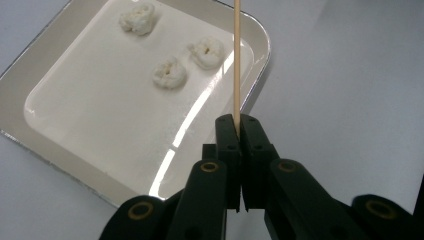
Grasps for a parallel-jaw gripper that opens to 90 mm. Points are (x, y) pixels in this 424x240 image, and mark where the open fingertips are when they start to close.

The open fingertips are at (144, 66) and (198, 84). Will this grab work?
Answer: Yes

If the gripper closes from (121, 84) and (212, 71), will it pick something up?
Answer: No

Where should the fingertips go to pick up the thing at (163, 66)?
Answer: [[136, 56], [208, 98]]

